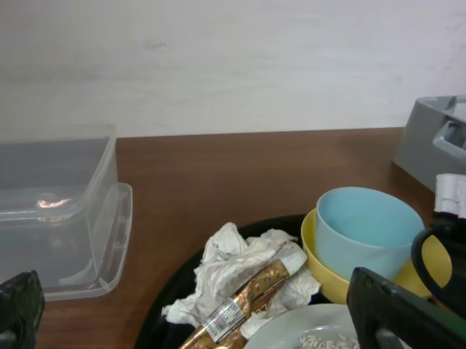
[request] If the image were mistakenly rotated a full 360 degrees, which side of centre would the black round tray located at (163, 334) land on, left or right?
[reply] left
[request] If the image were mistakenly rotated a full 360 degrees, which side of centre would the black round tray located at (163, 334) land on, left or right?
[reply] left
